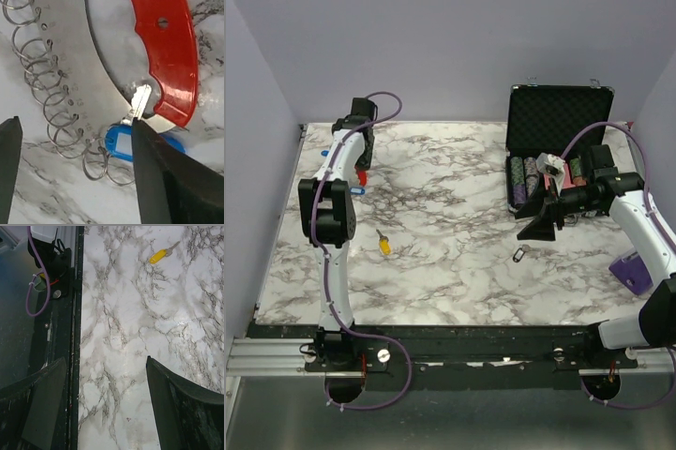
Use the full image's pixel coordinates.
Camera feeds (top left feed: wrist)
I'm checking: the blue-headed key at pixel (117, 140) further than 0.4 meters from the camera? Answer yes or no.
no
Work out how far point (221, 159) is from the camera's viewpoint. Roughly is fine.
0.20 meters
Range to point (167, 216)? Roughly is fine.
0.09 meters
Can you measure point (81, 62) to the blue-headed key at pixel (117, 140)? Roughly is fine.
0.05 meters
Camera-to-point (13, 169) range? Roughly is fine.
0.14 meters
